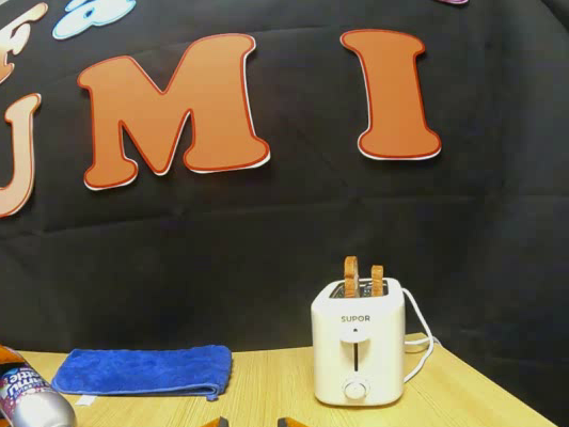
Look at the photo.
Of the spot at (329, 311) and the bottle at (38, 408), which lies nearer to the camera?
the bottle at (38, 408)
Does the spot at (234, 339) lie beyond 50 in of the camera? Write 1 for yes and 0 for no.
0
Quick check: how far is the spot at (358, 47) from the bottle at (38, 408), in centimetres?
~70.0 cm
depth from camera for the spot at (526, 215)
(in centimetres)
~51.8 cm
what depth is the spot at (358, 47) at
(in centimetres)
~54.2 cm
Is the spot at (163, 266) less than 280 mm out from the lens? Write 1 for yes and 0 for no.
0
